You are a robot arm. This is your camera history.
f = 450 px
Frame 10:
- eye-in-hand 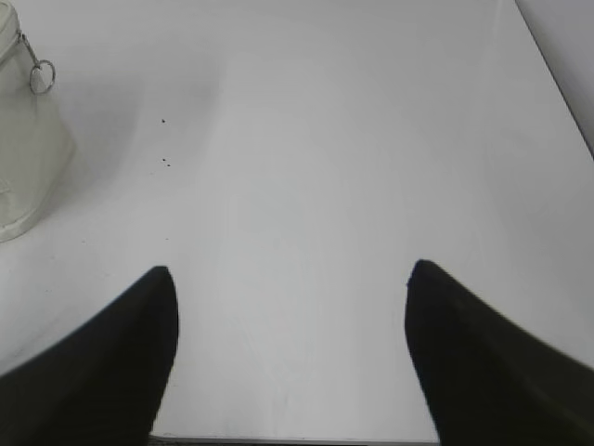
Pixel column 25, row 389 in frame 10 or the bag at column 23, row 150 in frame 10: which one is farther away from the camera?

the bag at column 23, row 150 in frame 10

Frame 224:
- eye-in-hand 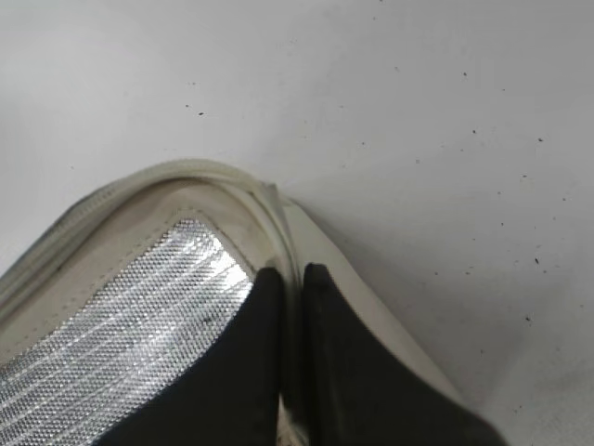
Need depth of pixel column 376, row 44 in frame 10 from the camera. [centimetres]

54.8 centimetres

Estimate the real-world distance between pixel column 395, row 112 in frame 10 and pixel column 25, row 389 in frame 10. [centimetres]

44.7 centimetres

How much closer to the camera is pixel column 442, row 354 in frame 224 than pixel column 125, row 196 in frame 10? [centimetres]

20.7 centimetres

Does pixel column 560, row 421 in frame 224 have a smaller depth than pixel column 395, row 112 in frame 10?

yes

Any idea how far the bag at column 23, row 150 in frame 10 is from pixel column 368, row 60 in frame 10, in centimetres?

36.2 centimetres

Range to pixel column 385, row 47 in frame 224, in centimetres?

22.4 centimetres

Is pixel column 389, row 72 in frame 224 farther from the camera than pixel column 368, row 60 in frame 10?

no

